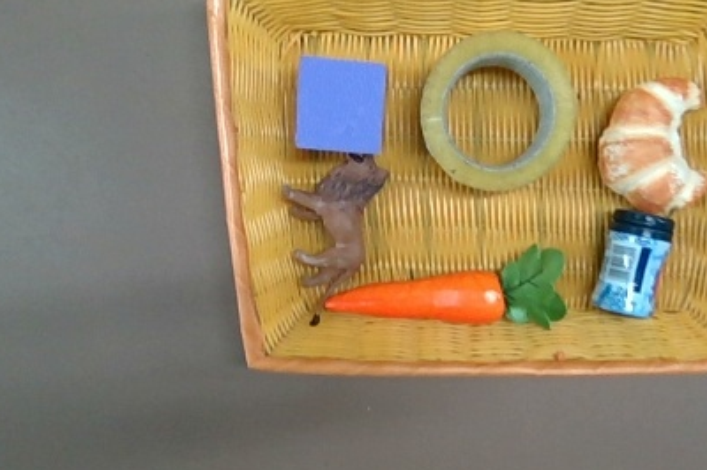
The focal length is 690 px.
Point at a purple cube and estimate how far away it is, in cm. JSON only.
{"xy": [342, 94], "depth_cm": 46.7}
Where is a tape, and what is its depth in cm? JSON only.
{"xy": [506, 50], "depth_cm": 48.8}
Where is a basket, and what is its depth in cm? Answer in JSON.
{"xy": [628, 23], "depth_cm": 50.5}
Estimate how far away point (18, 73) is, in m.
0.523
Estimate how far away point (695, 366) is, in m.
0.523
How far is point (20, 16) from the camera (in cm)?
51.5
